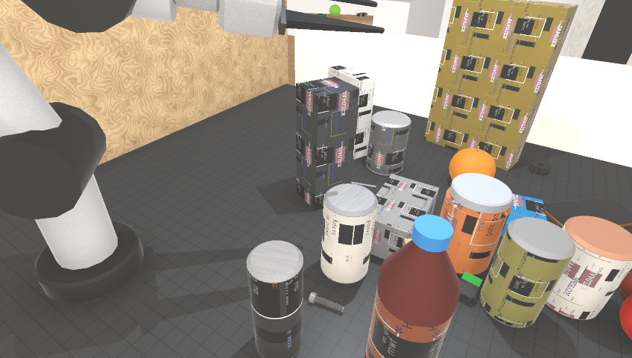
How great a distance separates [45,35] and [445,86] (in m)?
0.733

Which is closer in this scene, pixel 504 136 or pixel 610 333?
pixel 610 333

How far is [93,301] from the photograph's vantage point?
44.4 cm

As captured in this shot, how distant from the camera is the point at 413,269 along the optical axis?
28.6 centimetres

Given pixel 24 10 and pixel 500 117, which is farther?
pixel 500 117

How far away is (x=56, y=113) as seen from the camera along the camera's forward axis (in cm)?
38.0

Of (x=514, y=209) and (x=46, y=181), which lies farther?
(x=514, y=209)

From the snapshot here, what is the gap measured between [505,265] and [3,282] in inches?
24.59

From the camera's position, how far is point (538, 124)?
0.888 meters

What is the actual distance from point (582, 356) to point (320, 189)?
391mm

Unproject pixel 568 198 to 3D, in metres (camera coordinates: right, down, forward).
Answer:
(0.466, 0.035, 0.659)

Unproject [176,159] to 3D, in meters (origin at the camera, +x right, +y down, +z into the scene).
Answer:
(-0.290, -0.041, 0.739)

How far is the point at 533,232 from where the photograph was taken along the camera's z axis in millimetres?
389

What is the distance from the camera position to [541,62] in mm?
620

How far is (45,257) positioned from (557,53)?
33.58 inches

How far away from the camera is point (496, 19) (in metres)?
0.644

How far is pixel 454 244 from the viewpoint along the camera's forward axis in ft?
1.548
